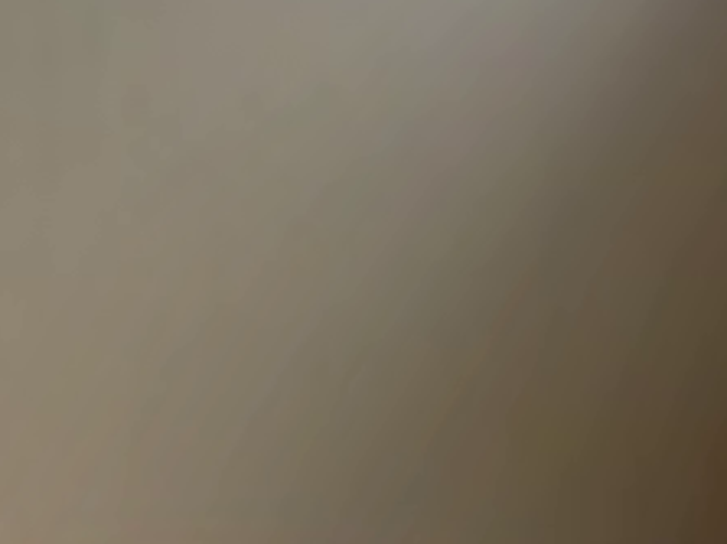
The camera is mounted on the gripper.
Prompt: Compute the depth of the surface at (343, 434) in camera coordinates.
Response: Roughly 69.2 cm.

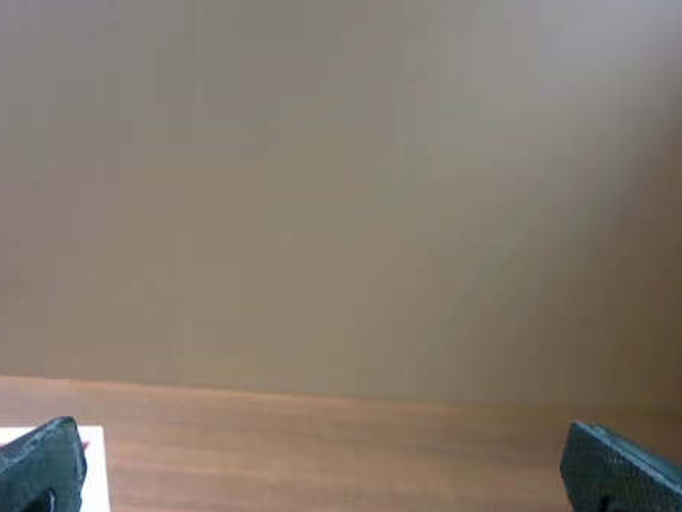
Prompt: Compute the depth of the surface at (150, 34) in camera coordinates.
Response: Roughly 57.6 cm.

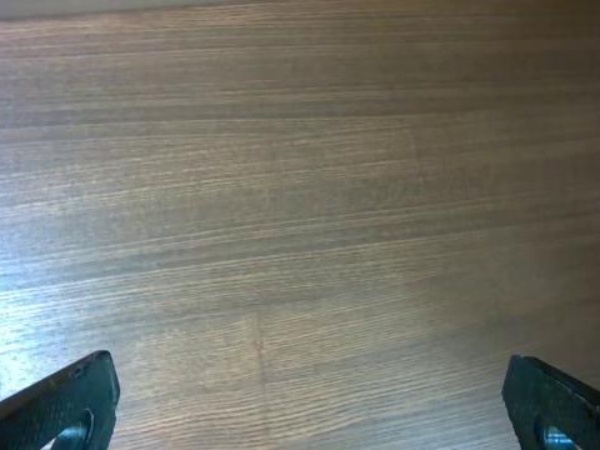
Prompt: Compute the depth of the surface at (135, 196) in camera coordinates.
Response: Roughly 33.9 cm.

